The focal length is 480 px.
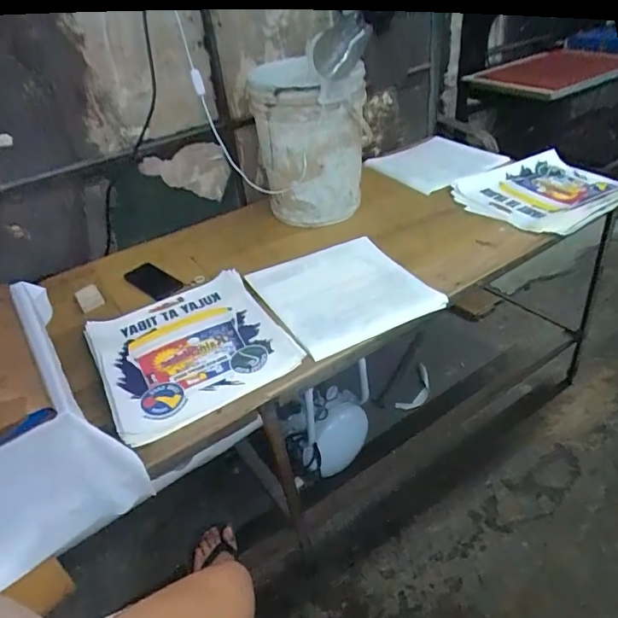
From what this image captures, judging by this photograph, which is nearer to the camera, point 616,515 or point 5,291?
point 5,291

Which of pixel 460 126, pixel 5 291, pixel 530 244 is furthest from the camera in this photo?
pixel 460 126

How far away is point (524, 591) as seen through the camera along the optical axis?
4.003ft

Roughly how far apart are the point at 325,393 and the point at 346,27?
2.887 feet

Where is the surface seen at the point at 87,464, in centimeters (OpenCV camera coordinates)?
(-31.7, 22.3, 68.6)

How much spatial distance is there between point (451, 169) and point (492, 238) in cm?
40.0

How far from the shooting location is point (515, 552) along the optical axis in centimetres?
128.5

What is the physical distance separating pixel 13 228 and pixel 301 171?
729 millimetres

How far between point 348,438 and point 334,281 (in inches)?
22.85

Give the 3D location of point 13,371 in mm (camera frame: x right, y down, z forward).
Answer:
(-407, 86, 661)

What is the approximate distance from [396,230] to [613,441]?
95.6 centimetres

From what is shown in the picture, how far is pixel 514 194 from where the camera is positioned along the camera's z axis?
131.6 cm

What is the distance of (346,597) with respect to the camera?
128.0 centimetres

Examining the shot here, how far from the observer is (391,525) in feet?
4.44

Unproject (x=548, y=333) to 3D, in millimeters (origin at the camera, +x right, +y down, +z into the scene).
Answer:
(929, 94, 1863)

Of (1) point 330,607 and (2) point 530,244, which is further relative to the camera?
(1) point 330,607

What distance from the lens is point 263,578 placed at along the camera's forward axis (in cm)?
129.2

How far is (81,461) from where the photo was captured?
2.237 feet

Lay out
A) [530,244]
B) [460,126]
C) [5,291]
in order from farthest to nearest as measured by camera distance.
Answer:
[460,126]
[530,244]
[5,291]

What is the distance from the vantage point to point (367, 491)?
4.405ft

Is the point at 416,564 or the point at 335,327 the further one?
the point at 416,564

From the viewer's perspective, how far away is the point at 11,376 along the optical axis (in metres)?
0.65

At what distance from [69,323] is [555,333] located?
167.3 cm
